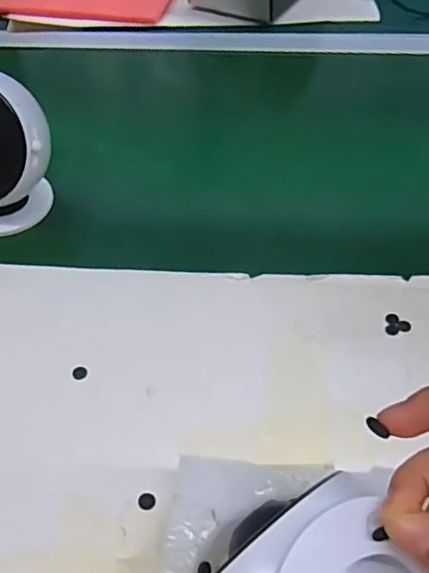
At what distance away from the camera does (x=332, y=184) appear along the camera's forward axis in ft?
4.110

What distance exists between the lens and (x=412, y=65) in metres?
1.144

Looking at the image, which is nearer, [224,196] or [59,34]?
[59,34]

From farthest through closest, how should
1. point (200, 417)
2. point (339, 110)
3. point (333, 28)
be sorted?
point (339, 110)
point (333, 28)
point (200, 417)

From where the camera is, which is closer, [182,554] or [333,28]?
[182,554]

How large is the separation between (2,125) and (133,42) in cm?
40.2

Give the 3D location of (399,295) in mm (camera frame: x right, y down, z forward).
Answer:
(142, 8, 432)

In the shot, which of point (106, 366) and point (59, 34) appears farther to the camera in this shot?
point (59, 34)

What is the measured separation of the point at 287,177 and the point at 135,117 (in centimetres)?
35.0

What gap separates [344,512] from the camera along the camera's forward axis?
0.200m

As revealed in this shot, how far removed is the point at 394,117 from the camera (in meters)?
1.193

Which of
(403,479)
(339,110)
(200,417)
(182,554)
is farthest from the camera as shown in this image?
(339,110)

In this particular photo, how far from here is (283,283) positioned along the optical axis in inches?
17.28

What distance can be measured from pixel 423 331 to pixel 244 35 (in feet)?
1.666

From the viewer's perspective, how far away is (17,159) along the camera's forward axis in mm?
452

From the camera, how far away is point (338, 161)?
1239 millimetres

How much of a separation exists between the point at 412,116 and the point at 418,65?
0.318 ft

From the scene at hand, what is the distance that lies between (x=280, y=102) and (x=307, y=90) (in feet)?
0.192

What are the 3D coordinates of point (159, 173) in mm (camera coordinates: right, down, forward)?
(-118, -239, 1221)

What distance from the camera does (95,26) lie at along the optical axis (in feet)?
2.531

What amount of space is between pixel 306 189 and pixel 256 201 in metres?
0.114

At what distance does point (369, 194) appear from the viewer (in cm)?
123.7

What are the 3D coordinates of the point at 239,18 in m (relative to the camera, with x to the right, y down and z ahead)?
(0.032, -0.346, 0.758)
